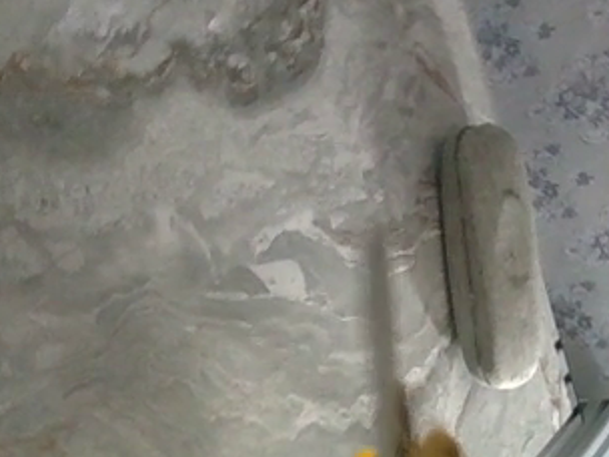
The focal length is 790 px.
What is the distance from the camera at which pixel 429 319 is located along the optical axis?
0.463m

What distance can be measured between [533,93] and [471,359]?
0.241 meters

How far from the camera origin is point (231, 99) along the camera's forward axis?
0.378 metres

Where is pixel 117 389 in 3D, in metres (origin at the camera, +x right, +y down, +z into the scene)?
(-0.074, 0.065, 0.320)

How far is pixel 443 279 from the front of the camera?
0.477m

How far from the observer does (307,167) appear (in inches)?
16.02

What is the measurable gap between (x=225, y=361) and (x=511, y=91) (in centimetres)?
36.5

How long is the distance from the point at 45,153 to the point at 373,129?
194 millimetres

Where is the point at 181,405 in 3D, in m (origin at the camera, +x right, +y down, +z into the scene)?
(-0.052, 0.076, 0.339)

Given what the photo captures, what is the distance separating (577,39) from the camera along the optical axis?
56.3cm

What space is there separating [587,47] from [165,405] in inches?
15.94

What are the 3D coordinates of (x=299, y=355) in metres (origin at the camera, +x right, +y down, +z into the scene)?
(-0.002, 0.063, 0.389)

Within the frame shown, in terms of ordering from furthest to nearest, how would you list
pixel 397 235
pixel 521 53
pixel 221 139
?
1. pixel 521 53
2. pixel 397 235
3. pixel 221 139

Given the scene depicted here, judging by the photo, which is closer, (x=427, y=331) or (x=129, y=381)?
(x=129, y=381)

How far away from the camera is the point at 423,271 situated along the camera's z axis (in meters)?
0.465

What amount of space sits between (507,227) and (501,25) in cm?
20.6

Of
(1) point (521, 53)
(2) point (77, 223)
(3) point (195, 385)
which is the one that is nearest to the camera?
(2) point (77, 223)

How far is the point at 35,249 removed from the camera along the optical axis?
0.999ft

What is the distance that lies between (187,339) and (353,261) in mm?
114

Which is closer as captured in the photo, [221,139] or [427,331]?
[221,139]

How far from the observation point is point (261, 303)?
376 mm

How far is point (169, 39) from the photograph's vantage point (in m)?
0.358

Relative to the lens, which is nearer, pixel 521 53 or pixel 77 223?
pixel 77 223
